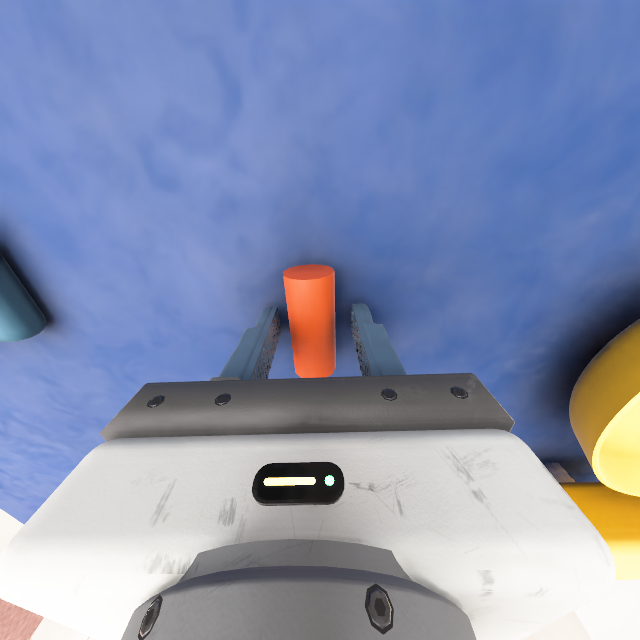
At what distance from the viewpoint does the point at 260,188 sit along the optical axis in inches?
4.96

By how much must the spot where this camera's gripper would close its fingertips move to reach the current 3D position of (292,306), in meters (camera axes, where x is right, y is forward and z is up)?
(-0.012, -0.032, 0.006)

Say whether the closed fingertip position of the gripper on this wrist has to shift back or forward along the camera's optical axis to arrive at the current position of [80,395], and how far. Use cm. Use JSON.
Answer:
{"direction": "forward", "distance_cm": 3.8}

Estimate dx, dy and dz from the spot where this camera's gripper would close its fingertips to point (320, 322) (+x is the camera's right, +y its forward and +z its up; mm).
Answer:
(4, -30, -3)

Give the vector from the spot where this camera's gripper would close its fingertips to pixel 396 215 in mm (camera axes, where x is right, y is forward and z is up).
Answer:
(47, -31, 58)

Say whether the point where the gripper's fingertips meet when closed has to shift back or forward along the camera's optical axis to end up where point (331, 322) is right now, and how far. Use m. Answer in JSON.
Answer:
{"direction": "back", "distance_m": 0.024}

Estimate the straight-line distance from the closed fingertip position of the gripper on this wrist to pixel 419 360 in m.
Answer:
0.091

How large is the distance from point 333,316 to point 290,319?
0.086ft

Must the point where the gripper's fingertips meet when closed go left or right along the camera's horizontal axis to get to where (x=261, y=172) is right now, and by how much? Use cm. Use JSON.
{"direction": "left", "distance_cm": 2.8}

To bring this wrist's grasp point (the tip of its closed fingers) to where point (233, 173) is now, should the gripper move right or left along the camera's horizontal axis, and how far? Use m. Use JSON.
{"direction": "left", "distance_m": 0.043}

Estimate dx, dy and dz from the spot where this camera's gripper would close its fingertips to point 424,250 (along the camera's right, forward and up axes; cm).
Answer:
(6.7, -2.2, 4.1)

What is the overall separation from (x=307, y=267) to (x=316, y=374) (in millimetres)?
69

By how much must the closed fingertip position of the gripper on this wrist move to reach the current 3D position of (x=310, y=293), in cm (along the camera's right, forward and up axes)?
(-0.2, -4.0, 1.2)

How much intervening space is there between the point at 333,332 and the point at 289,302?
0.035 metres

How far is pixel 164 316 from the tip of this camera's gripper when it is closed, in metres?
0.107

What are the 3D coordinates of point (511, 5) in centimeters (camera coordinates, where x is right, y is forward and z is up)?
(7.8, 9.4, 12.9)

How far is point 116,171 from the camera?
122 mm

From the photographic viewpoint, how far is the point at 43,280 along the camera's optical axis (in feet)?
0.497

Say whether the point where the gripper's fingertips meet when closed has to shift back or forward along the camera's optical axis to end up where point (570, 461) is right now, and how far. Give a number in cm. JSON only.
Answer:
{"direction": "forward", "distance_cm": 8.5}

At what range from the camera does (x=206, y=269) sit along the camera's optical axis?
0.148m
